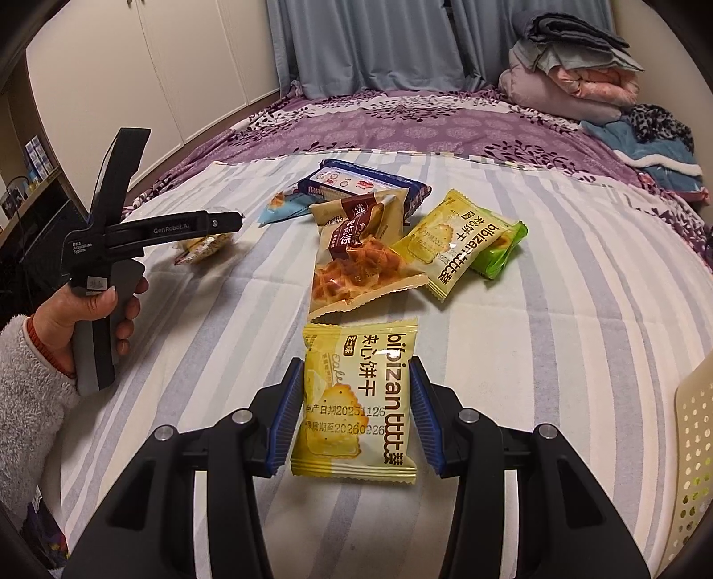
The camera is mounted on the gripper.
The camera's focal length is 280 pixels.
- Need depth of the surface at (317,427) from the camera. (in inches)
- 4.1 inches
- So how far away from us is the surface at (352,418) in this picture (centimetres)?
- 10.4 centimetres
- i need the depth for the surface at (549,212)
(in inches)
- 9.6 inches
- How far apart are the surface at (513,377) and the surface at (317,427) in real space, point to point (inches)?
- 4.4 inches
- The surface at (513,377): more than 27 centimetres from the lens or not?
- No
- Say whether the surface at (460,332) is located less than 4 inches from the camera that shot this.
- No
